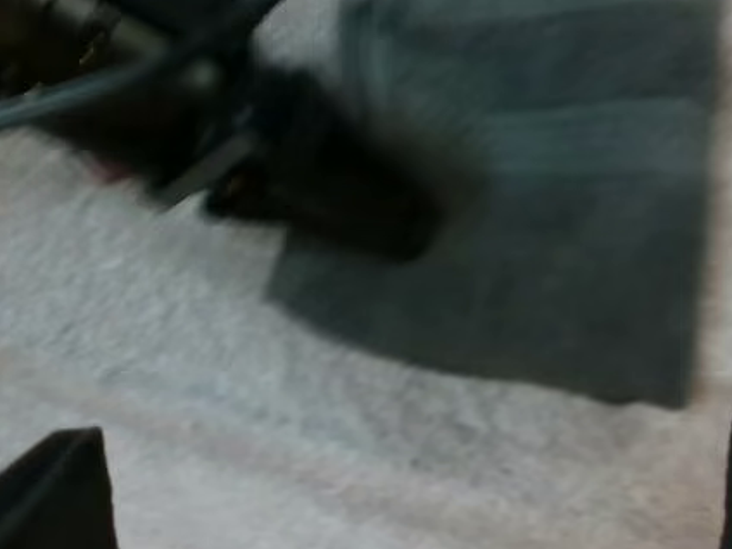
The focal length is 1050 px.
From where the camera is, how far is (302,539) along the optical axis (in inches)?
14.59

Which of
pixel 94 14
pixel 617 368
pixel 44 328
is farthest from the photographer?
pixel 44 328

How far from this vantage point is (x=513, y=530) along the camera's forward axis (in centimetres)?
35.0

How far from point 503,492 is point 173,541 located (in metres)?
0.12

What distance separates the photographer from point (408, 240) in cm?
34.6

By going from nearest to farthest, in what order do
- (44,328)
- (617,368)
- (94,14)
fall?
(94,14) → (617,368) → (44,328)

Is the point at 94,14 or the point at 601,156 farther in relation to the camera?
the point at 601,156

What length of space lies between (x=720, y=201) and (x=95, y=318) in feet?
0.79

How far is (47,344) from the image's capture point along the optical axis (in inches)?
16.68

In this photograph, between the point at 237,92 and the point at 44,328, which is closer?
the point at 237,92

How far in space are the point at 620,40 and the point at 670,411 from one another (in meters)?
0.13

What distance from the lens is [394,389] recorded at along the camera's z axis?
14.75 inches

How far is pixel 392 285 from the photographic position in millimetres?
379

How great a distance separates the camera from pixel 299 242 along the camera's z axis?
398 millimetres

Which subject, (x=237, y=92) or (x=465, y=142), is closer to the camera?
(x=237, y=92)

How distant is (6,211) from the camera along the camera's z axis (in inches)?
17.62

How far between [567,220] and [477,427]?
0.254ft

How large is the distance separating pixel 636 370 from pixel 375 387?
0.09 metres

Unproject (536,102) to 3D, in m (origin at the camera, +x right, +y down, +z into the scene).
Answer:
(0.061, -0.062, 0.378)

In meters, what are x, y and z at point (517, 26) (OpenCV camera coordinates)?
(0.056, -0.092, 0.388)

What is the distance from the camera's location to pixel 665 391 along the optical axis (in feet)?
1.13

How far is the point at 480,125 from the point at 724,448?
0.14 meters

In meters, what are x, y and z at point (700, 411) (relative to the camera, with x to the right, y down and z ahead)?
(0.107, 0.044, 0.341)
